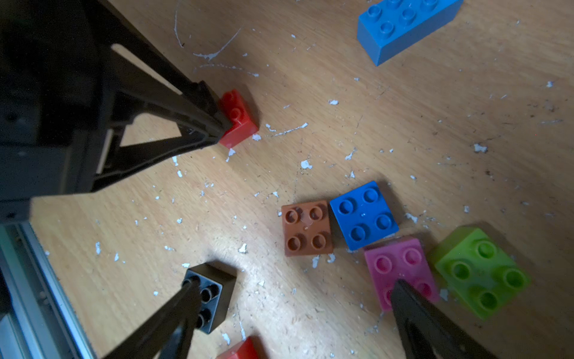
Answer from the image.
Query: Suppose the robot spins its wrist half a turn around the camera's viewing axis. Would the blue square at (361, 211) then appear right or left of the green square at (481, 273)?
Result: Right.
Query: Suppose a haze effect is added that grows stronger toward the bottom of the picture; which of the green square at (481, 273) or the blue square at (361, 211) looks hazier?
Result: The green square.
Query: Swiping the green square at (481, 273) away from the gripper: right or left, from the camera's view?
Result: Right.
Query: Is the statement 'the blue square at (361, 211) is to the right of the gripper, as the camera sees it' true or false?
Result: True.
Query: Someone who gets it right says the pink square at (397, 261) is on which side of the gripper in the camera view, left or right?
Result: Right.
